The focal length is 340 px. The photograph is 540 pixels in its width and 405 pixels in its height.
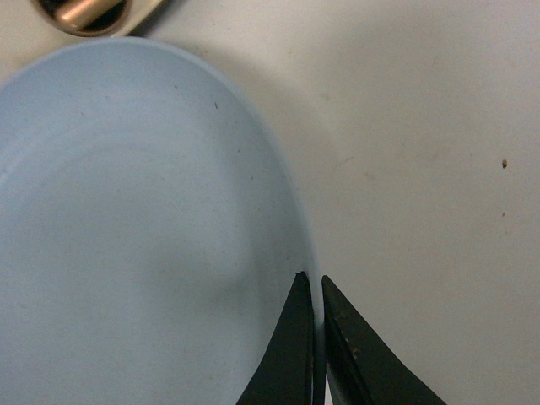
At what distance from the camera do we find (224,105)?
0.451ft

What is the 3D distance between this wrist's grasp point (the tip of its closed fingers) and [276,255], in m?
0.02

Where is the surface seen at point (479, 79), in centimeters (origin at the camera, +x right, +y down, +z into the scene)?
(7.6, -4.6, 12.1)

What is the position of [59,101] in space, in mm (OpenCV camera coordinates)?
(-98, -49, 154)

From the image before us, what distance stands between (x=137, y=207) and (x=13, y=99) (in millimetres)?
80

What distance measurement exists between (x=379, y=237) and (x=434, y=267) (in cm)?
2.1

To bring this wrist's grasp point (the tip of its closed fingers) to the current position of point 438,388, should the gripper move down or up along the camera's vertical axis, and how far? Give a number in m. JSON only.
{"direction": "down", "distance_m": 0.037}

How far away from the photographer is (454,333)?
111 mm

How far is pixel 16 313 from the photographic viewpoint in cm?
15.3

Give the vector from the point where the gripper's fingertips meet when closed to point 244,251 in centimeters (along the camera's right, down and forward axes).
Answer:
(-1.7, -0.6, 2.3)

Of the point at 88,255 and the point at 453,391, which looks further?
the point at 88,255

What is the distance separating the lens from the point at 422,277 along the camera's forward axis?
116 mm

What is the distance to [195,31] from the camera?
0.16 meters

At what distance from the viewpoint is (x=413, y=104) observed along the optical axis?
12.6 cm

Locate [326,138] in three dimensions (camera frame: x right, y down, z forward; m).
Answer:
(0.022, -0.027, 0.133)

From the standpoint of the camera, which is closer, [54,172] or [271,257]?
[271,257]

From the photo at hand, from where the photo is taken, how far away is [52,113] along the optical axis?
15.7 centimetres

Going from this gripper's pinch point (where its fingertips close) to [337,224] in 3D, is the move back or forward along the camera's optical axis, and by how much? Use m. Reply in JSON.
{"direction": "forward", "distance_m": 0.026}

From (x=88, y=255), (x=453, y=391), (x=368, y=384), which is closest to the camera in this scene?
(x=368, y=384)

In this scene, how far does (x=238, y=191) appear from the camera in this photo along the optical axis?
129 mm

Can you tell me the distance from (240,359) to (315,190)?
67mm

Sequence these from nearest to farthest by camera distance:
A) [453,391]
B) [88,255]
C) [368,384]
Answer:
[368,384], [453,391], [88,255]

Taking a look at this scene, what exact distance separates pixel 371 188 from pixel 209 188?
0.203 ft

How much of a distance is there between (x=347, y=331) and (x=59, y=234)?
140 mm

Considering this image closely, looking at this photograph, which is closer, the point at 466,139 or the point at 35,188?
the point at 466,139

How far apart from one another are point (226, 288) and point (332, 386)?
0.05 m

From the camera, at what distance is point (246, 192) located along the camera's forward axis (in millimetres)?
128
